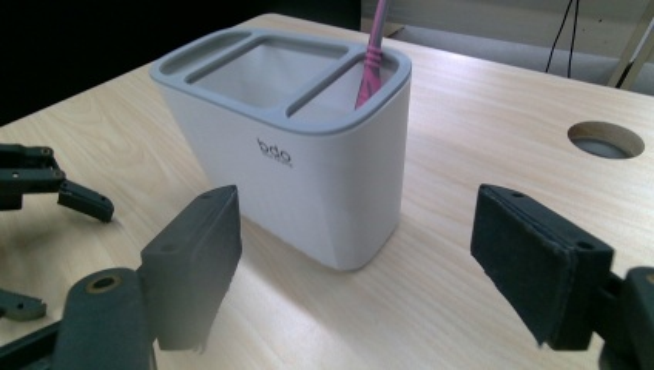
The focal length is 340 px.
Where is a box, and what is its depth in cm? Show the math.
Location: (258, 85)
Edge pixels: (266, 229), (285, 33)
Span in pixels = √((285 - 266)² + (229 - 33)²) = 197 px
Real span ≈ 12.9 cm
Distance = focal length × real span / span in pixels = 340 × 12.9 / 197 = 22.3 cm
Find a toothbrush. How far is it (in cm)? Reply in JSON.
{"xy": [370, 80], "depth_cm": 17.3}
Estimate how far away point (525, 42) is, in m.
1.289
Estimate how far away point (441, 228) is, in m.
0.228
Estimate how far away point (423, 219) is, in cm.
23.5
